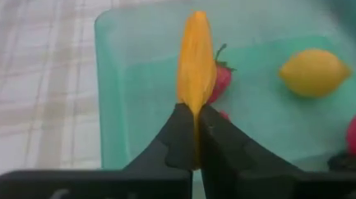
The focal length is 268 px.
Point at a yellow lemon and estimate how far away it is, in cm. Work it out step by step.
Pixel: (315, 72)
Edge pixels: (294, 92), (332, 53)
Apparent size = sqrt((332 - 294)^2 + (92 - 53)^2) = 54 px
Actual size ≈ 4.6 cm
Distance = focal length * actual size / apparent size = 268 * 4.6 / 54 = 22.8 cm
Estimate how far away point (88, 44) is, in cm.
31.0
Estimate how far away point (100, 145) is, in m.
0.228
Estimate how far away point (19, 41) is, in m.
0.318
